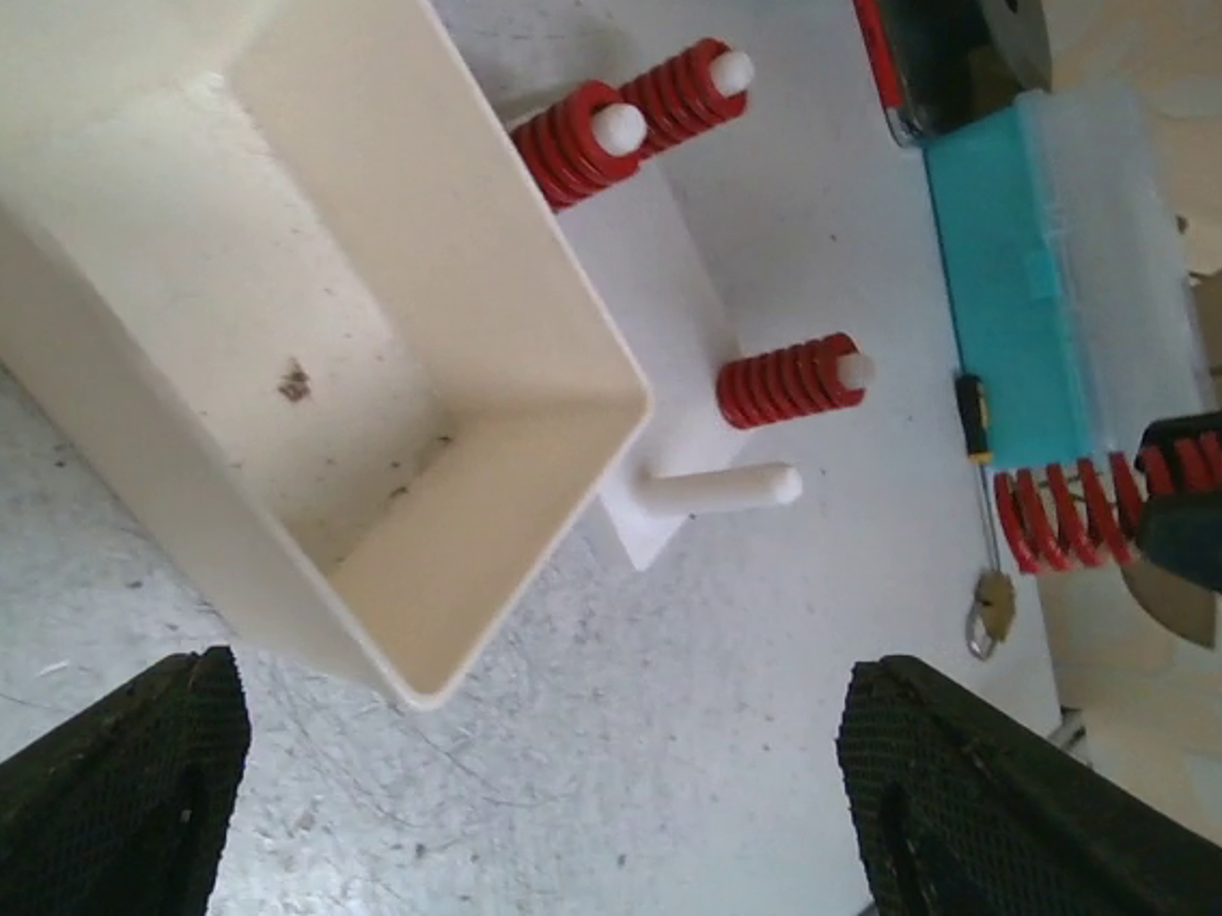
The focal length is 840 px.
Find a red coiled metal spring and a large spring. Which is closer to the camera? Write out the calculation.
Red coiled metal spring: at (789, 382), depth ≈ 33.0 cm
Large spring: at (695, 91), depth ≈ 29.3 cm
Depths: 29.3 < 33.0
Closer to the camera: large spring
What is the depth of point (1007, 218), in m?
0.58
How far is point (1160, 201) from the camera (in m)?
0.57
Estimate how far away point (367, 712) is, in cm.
23.1
